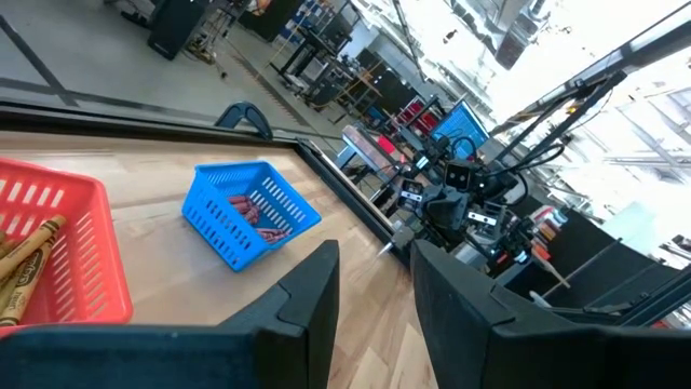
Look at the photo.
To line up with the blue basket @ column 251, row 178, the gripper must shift left.
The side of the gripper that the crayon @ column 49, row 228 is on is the left.
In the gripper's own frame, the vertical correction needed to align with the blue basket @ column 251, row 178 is 8.2 centimetres down.
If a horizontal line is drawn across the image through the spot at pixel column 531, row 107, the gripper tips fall below it.
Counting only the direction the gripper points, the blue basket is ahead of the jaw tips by 35.4 centimetres.
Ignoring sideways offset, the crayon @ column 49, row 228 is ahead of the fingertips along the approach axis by 10.4 centimetres.
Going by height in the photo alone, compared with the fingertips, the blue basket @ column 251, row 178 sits higher.
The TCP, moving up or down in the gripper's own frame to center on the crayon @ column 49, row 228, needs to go 3.9 centimetres down.
